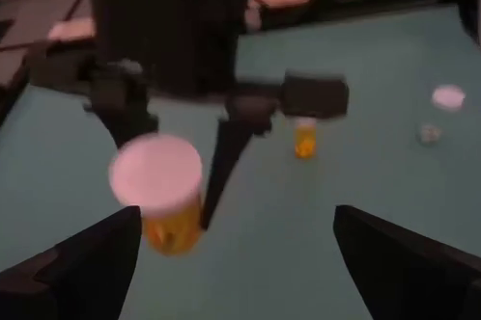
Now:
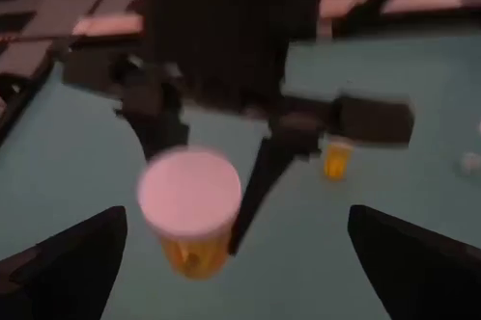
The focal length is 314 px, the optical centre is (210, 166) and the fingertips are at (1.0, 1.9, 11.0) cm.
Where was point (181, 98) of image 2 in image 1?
[147, 93]
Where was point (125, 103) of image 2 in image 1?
[93, 101]
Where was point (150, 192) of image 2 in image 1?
[122, 177]
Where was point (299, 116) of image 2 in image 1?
[251, 98]
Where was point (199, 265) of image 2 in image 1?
[175, 243]
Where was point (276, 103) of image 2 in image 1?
[230, 89]
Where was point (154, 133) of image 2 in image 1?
[122, 125]
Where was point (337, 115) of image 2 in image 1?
[282, 94]
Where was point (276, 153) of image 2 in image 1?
[234, 133]
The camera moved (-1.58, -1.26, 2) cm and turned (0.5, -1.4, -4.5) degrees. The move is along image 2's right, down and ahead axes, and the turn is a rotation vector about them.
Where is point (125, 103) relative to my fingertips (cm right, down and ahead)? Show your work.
Same point in image 1: (93, 101)
Lens distortion: small
Corrected for the turn = (93, 101) rotated by (-0.5, 1.4, 4.5) degrees = (107, 96)
Shift in x = 107 − 125 = -18 px
Pixels from centre = 107 − 210 = -103 px
Depth = (focal length × move right − pixels from centre × move ahead) / shift = (314 × (-1.58) − (-103) × 2) / (-18) = (-496.12 − (-206)) / (-18) = -290.12 / (-18) = 16.1 cm
Right of the camera = (x − centre x) × depth / focal length = (125 − 210) × 16.1 / 314 = -4.4 cm
Down from the camera = (y − centre y) × depth / focal length = (103 − 166) × 16.1 / 314 = -3.2 cm
From the fingertips = (right, down, depth) − fingertips = (-4.4, -3.2, 16.1) − (1.0, 1.9, 11.0) = (-5.4, -5.1, 5.1) cm
If I closed now, would that point be between the fingertips? no
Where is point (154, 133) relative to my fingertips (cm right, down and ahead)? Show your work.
Same point in image 1: (122, 125)
Lens distortion: small
Corrected for the turn = (122, 125) rotated by (-0.5, 1.4, 4.5) degrees = (134, 122)
Shift in x = 134 − 154 = -20 px
Pixels from centre = 134 − 210 = -76 px
Depth = (focal length × move right − pixels from centre × move ahead) / shift = (314 × (-1.58) − (-76) × 2) / (-20) = (-496.12 − (-152)) / (-20) = -344.12 / (-20) = 17.2 cm
Right of the camera = (x − centre x) × depth / focal length = (154 − 210) × 17.2 / 314 = -3.1 cm
Down from the camera = (y − centre y) × depth / focal length = (133 − 166) × 17.2 / 314 = -1.8 cm
From the fingertips = (right, down, depth) − fingertips = (-3.1, -1.8, 17.2) − (1.0, 1.9, 11.0) = (-4.1, -3.7, 6.2) cm
If I closed now, would that point be between the fingertips? no
